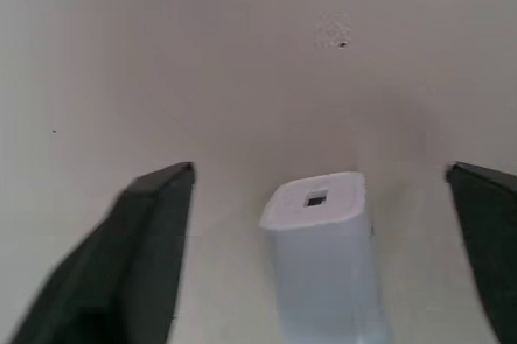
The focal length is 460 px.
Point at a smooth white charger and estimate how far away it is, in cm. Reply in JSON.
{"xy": [326, 271], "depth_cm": 9.8}
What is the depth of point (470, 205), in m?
0.095
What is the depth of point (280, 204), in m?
0.110
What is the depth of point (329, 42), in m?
0.122
